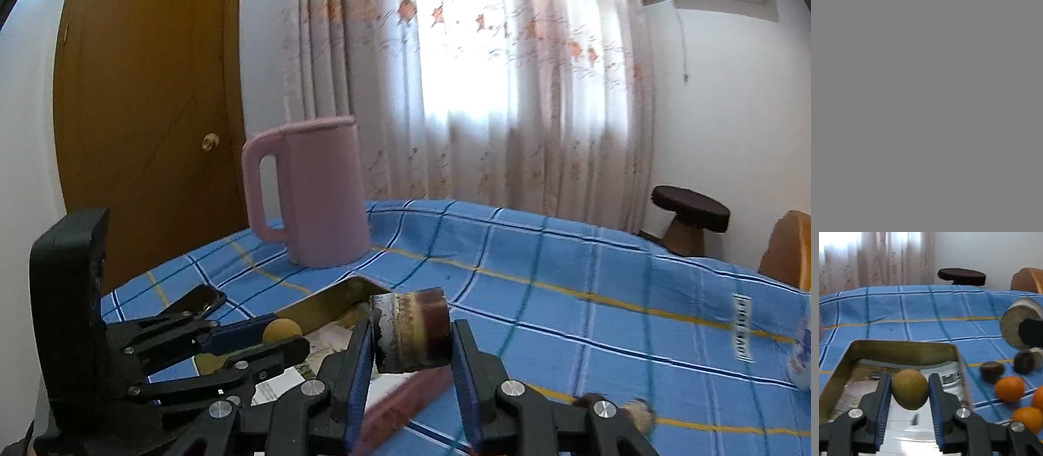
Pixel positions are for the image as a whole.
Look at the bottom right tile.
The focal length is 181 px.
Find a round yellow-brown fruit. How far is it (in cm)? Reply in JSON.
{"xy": [909, 389], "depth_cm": 10.7}
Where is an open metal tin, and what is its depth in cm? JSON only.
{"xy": [844, 368], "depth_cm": 22.0}
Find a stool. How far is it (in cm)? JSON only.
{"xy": [961, 276], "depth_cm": 195.8}
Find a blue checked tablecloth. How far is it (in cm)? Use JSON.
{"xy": [915, 308], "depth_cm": 41.5}
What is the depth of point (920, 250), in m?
2.03
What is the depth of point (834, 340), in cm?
33.6
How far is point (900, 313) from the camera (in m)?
0.41
